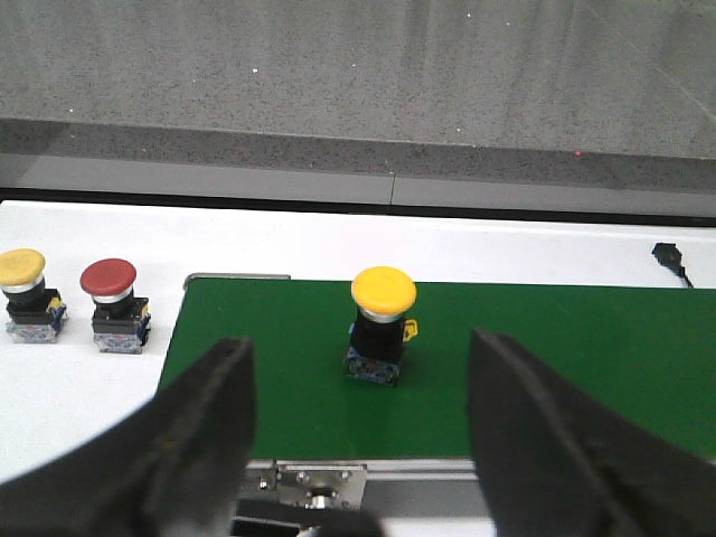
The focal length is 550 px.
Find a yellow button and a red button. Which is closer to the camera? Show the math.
Yellow button: at (384, 290), depth: about 32.2 cm
Red button: at (107, 276), depth: about 40.6 cm
Comparison: 32.2 < 40.6
Answer: yellow button
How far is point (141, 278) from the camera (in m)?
0.51
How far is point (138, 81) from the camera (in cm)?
61.3
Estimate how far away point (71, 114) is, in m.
0.54
